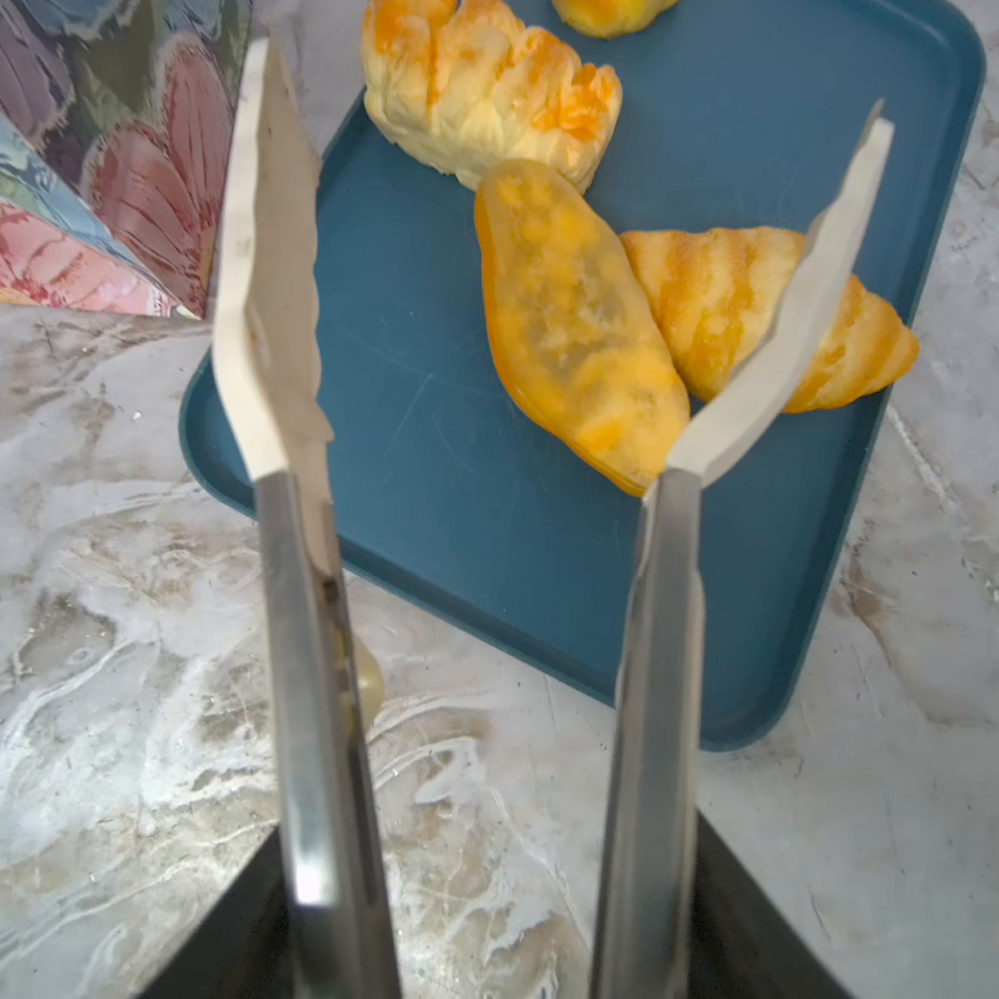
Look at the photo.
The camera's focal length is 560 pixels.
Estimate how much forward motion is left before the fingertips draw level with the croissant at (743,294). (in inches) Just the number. 6.4
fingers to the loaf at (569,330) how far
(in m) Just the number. 0.161
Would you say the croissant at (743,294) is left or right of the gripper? right
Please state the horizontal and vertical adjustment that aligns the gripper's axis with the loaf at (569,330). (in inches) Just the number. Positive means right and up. [1.2, 1.8]
